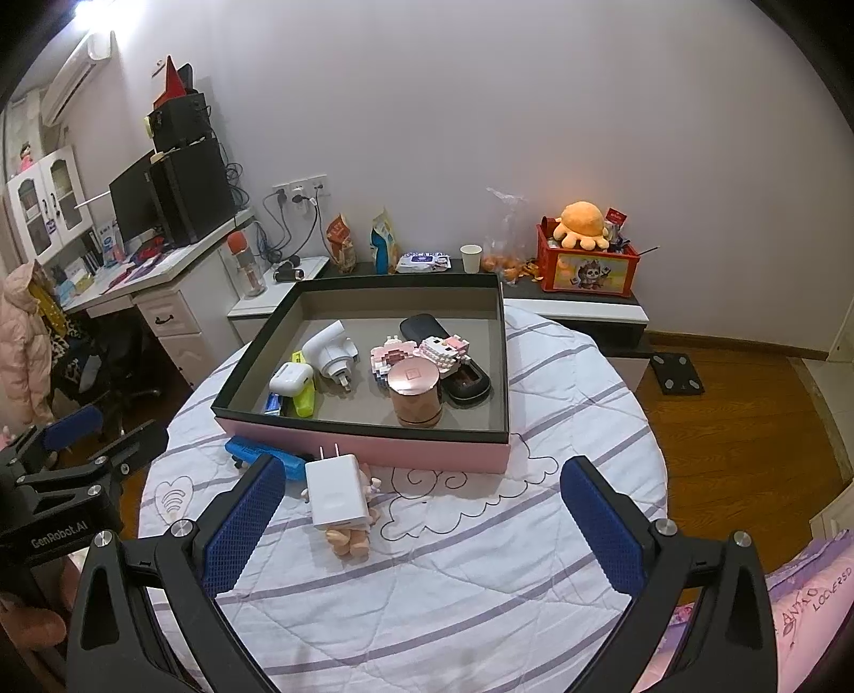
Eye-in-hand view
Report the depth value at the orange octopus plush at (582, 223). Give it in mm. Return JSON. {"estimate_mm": 868}
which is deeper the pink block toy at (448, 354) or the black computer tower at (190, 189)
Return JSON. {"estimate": "black computer tower"}
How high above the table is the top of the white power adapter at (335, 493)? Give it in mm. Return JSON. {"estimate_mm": 54}
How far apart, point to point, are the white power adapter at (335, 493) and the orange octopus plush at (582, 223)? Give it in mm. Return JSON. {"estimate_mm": 1013}
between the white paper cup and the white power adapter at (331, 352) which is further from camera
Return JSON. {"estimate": "white paper cup"}
